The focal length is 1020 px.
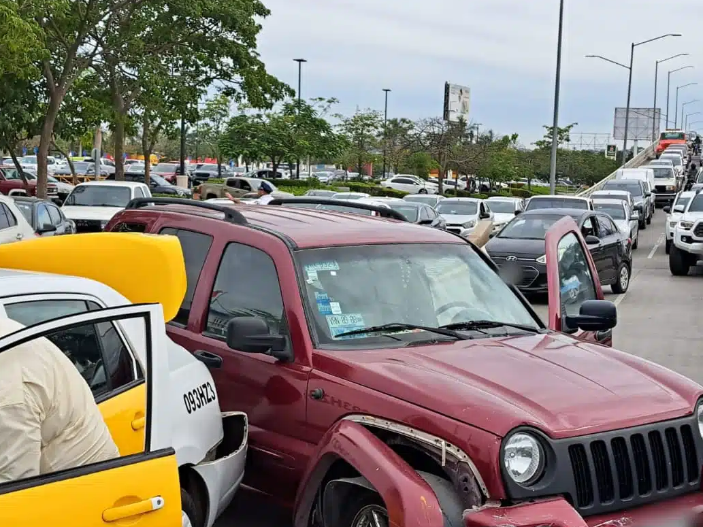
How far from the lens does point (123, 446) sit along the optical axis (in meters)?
4.20

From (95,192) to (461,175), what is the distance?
48.2 metres

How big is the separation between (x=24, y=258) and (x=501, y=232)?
1384 cm

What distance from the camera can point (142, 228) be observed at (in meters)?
6.69

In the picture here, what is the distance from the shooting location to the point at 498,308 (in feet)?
18.7

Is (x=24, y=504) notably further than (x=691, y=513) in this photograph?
No

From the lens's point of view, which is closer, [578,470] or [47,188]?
[578,470]

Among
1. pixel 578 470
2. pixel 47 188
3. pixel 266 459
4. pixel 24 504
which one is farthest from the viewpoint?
pixel 47 188

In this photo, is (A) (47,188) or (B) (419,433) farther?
(A) (47,188)

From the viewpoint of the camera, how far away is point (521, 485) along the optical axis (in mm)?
3994

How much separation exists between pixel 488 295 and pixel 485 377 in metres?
1.35

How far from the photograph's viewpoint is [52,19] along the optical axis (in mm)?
27246

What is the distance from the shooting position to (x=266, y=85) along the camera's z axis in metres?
32.9

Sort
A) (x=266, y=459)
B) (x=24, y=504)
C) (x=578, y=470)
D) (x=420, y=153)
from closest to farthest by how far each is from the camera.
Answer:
(x=24, y=504), (x=578, y=470), (x=266, y=459), (x=420, y=153)

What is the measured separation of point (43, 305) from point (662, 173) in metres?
47.2

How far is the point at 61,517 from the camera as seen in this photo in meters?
3.13

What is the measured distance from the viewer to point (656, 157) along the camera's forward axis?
255ft

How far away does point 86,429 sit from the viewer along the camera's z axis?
3.49 m

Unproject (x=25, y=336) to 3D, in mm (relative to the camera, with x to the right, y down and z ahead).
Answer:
(-984, 222, 3080)

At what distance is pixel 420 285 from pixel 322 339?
2.49 ft

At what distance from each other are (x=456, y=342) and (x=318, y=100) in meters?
59.4

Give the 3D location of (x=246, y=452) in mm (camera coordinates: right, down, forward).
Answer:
(-523, 938, 5057)

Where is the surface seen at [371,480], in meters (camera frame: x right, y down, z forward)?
(0.08, 0.87, 4.11)
